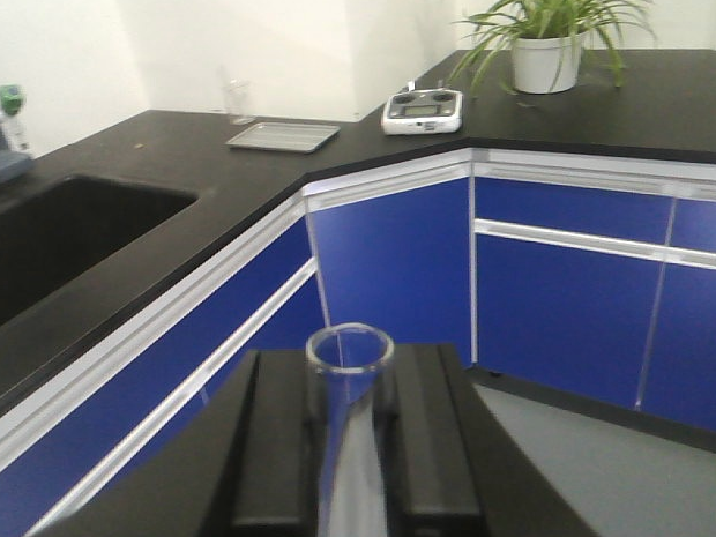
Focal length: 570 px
how far away is pixel (x=589, y=225) from the camera in this shot
Give it in cm.
Answer: 119 centimeters
I'm trying to figure out if pixel (x=672, y=96) or pixel (x=112, y=138) is closer to the camera. Which?
Answer: pixel (x=672, y=96)
How far is pixel (x=614, y=416) from where the picture was taken in cm?
Answer: 145 centimeters
Which of the two, pixel (x=97, y=398) or pixel (x=201, y=509), is further from the camera?
Answer: pixel (x=97, y=398)
How much distance separates the camera from pixel (x=170, y=165) in cm?
Answer: 122 centimeters
